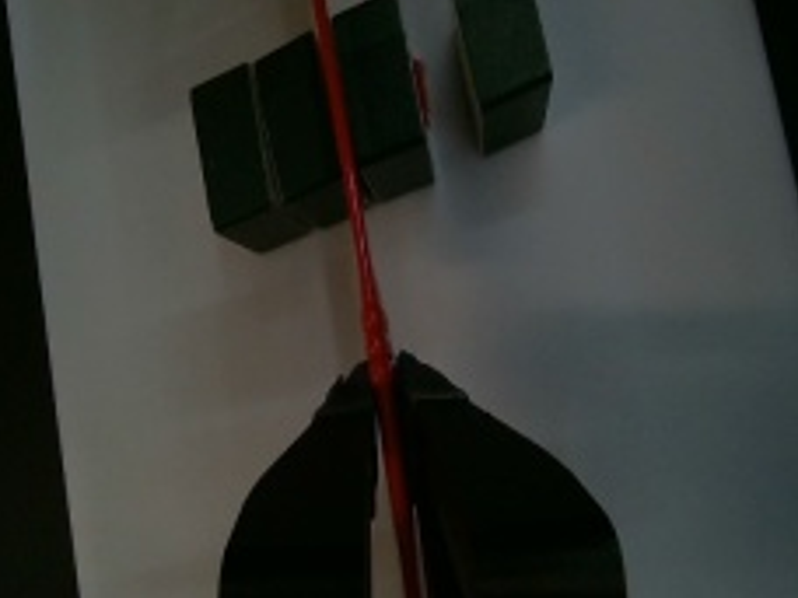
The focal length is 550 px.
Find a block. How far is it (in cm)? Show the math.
Position in the image: (505, 61)
Endpoints: (461, 48), (540, 31)
Size in the image = sqrt((540 - 461)^2 + (48 - 31)^2) = 81 px
Actual size ≈ 2.2 cm
Depth = focal length * actual size / size in the image = 550 * 2.2 / 81 = 14.9 cm
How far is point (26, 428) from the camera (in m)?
0.232
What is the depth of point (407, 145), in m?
0.160
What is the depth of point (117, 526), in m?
0.221
